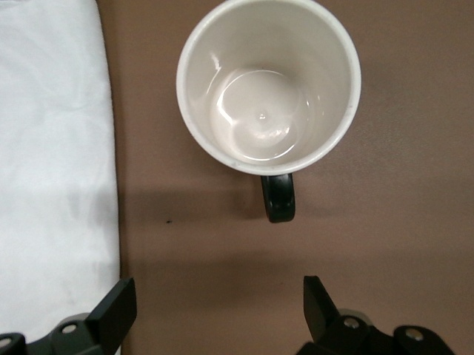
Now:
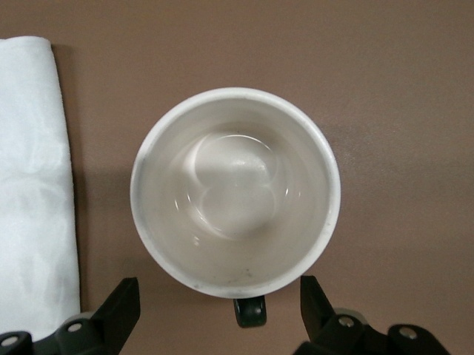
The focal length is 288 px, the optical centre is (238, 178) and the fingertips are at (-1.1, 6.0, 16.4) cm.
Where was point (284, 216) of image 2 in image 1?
[307, 140]
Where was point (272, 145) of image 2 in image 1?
[294, 78]
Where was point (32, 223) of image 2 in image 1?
[79, 152]
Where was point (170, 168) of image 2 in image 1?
[203, 101]
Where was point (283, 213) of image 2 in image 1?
[306, 138]
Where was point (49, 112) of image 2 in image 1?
[94, 52]
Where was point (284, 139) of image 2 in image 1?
[305, 61]
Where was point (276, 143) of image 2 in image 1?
[298, 75]
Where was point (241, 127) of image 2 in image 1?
[265, 61]
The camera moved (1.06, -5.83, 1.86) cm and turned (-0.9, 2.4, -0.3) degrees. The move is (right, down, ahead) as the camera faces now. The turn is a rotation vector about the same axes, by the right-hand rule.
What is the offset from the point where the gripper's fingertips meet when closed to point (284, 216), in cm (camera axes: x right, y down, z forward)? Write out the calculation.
In image 1: (307, 140)
Lens distortion: small
Corrected for the turn = (307, 140) rotated by (0.9, -2.4, 0.3) degrees = (295, 136)
Parallax in y = 136 - 216 = -80 px
Pixels from centre = 136 - 178 = -42 px
Depth = (focal length * move down - pixels from centre * move ahead) / parallax = (288 * (-5.83) - (-42) * 1.86) / (-80) = (-1679.04 - (-78.12)) / (-80) = -1600.92 / (-80) = 20.0 cm
Right of the camera = (x - centre x) * depth / focal length = (284 - 238) * 20.0 / 288 = 3.2 cm
Down from the camera = (y - centre y) * depth / focal length = (216 - 178) * 20.0 / 288 = 2.6 cm
From the fingertips = (right, down, depth) - fingertips = (3.2, 2.6, 20.0) - (-1.1, 6.0, 16.4) = (4.3, -3.4, 3.6) cm
Is that point where the fingertips would close? no
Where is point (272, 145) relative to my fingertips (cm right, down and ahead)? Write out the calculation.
In image 1: (294, 78)
Lens distortion: small
Corrected for the turn = (294, 78) rotated by (0.9, -2.4, 0.3) degrees = (282, 74)
Parallax in y = 74 - 145 = -71 px
Pixels from centre = 74 - 178 = -104 px
Depth = (focal length * move down - pixels from centre * move ahead) / parallax = (288 * (-5.83) - (-104) * 1.86) / (-71) = (-1679.04 - (-193.44)) / (-71) = -1485.6 / (-71) = 20.9 cm
Right of the camera = (x - centre x) * depth / focal length = (272 - 238) * 20.9 / 288 = 2.5 cm
Down from the camera = (y - centre y) * depth / focal length = (145 - 178) * 20.9 / 288 = -2.4 cm
From the fingertips = (right, down, depth) - fingertips = (2.5, -2.4, 20.9) - (-1.1, 6.0, 16.4) = (3.6, -8.4, 4.5) cm
Is that point where the fingertips would close? no
